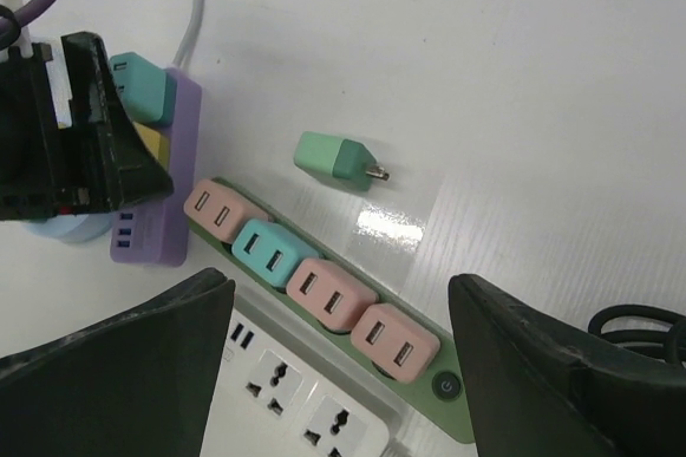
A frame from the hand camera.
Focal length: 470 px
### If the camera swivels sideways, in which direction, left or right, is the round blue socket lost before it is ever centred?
right

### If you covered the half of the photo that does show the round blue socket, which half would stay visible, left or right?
right

